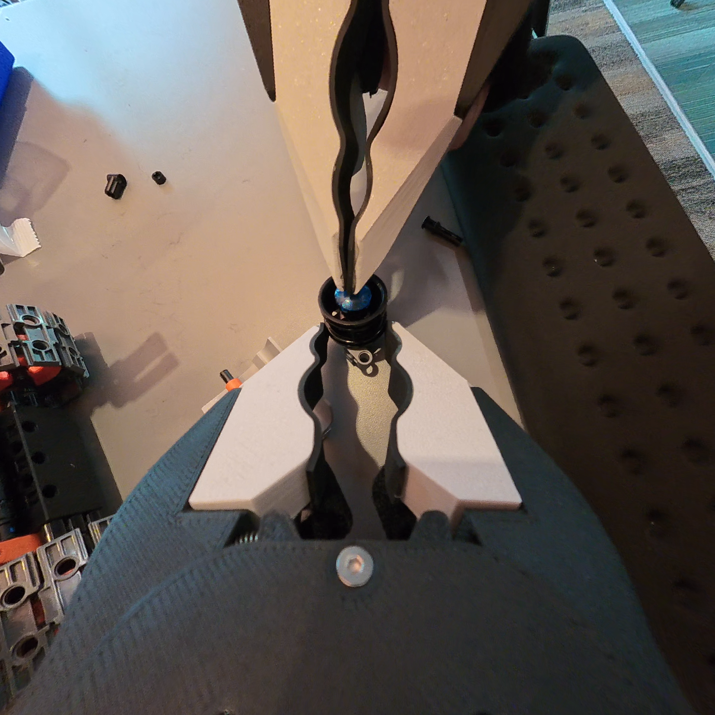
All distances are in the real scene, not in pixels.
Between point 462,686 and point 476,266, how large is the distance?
0.157 meters

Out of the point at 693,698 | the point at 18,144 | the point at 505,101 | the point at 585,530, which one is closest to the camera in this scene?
the point at 585,530

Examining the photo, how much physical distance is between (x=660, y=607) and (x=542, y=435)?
6.4 centimetres

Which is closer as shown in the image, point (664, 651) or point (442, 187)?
point (664, 651)

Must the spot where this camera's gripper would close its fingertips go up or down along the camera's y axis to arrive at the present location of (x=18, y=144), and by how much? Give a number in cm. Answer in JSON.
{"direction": "up", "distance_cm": 14.8}

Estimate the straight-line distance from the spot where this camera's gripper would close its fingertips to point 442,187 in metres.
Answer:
0.105

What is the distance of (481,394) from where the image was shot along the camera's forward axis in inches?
3.56

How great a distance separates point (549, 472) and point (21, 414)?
0.670 ft

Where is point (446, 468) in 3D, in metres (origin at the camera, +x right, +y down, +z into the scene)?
(0.021, 0.026, 0.069)

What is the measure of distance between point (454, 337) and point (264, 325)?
0.104m

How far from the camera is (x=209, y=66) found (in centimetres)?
23.0

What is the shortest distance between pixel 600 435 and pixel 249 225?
0.695ft

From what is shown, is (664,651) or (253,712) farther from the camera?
(664,651)

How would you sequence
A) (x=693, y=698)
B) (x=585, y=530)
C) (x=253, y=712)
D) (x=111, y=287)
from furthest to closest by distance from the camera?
(x=111, y=287)
(x=693, y=698)
(x=585, y=530)
(x=253, y=712)

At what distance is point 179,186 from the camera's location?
0.664ft

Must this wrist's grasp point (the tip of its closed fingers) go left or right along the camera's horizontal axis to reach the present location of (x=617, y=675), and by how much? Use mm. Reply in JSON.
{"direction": "right", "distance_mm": 33}

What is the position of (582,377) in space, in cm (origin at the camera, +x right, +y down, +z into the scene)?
(9.4, 0.8, 12.6)

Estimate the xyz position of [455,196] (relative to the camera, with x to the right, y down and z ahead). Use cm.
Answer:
(5.4, -8.9, 16.6)

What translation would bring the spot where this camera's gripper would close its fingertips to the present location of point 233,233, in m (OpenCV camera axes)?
(-0.078, -0.062, 0.036)

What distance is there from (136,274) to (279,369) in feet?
0.501

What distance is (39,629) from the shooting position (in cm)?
9.7

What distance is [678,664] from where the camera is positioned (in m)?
0.099

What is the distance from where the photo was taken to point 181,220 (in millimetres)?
195

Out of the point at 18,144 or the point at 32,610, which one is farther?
the point at 18,144

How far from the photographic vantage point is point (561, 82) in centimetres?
16.8

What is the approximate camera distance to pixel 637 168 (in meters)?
0.149

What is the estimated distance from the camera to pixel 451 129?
8.7 cm
